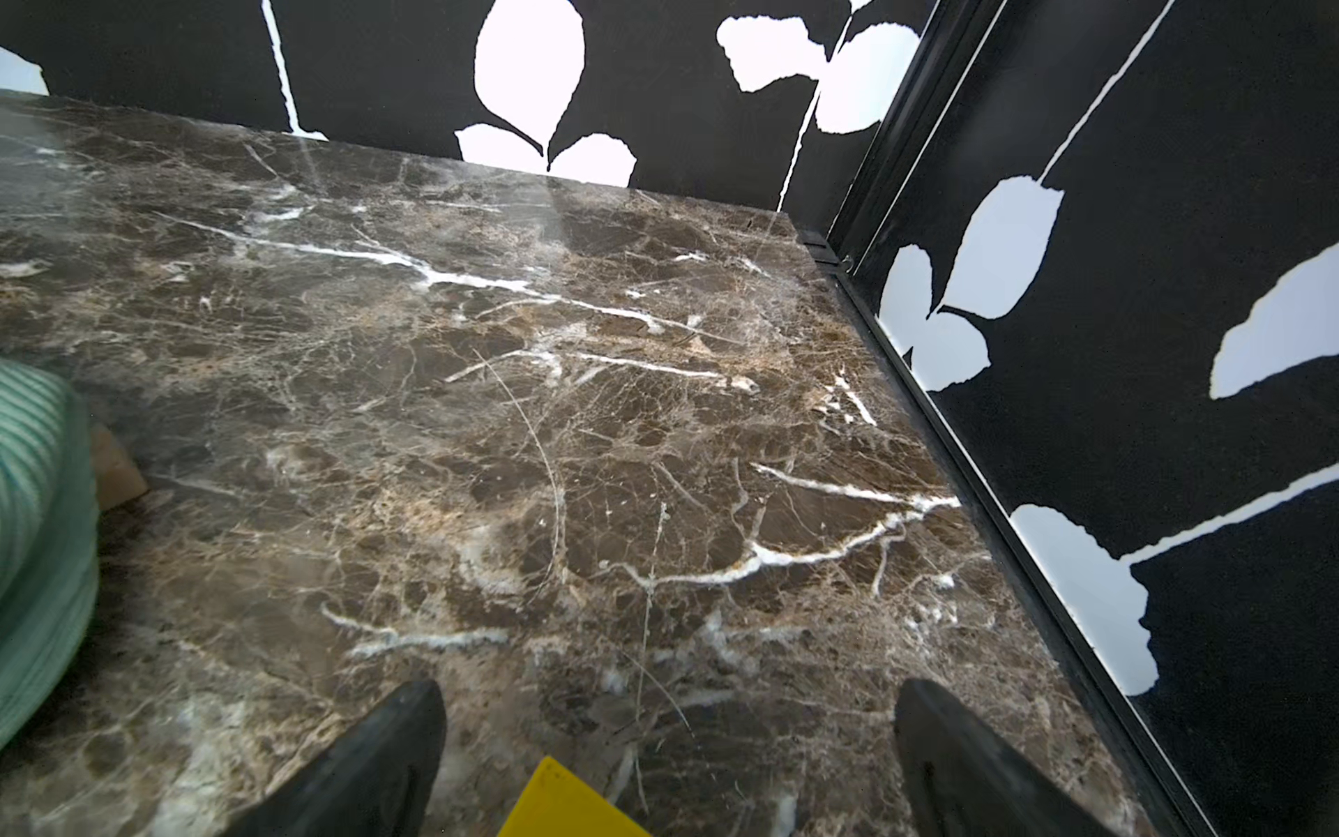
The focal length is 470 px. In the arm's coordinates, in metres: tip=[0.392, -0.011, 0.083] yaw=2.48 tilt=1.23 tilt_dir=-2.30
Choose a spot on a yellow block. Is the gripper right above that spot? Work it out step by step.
Yellow block: at (560, 809)
Going straight down, the gripper lands at: (623, 769)
Offset right in the picture ≈ -0.018 m
Offset up in the picture ≈ -0.011 m
Picture right, in the arm's axes = (cos(yaw), sin(yaw)) = (cos(2.48), sin(2.48)) = (-0.789, 0.614)
Picture up, in the arm's axes = (-sin(yaw), cos(yaw)) = (-0.614, -0.789)
Move = offset right × picture right + offset up × picture up = -0.018 × (-0.789, 0.614) + (-0.011) × (-0.614, -0.789) = (0.021, -0.002) m
Goal = tip + move = (0.392, -0.011) + (0.021, -0.002) = (0.413, -0.013) m
Distance to move = √(0.021² + (-0.002)²) = 0.021 m
Lined up (within 0.02 m)? 0.021 ≥ 0.02, so no
